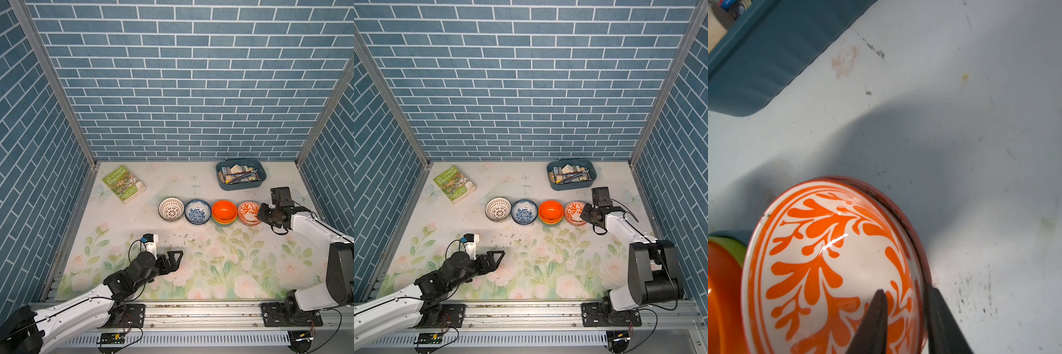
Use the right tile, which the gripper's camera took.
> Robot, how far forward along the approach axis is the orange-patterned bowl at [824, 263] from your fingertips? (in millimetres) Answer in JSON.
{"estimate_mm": 34}
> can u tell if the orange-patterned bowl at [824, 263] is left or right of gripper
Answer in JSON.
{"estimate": "left"}
